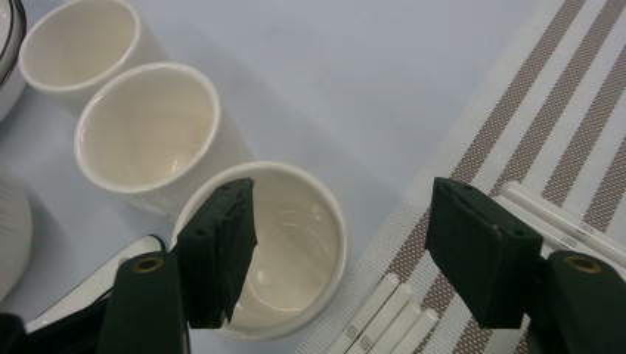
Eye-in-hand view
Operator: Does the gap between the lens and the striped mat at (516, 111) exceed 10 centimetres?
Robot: yes
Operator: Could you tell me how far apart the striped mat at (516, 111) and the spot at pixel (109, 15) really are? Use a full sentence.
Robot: The distance from the striped mat at (516, 111) to the spot at pixel (109, 15) is 24.0 centimetres.
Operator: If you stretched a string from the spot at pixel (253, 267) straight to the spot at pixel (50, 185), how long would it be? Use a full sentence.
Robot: The real-world distance between the spot at pixel (253, 267) and the spot at pixel (50, 185) is approximately 14.7 centimetres.
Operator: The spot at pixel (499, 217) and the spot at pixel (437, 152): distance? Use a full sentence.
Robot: Taking depth into account, the spot at pixel (499, 217) and the spot at pixel (437, 152) are 12.3 centimetres apart.
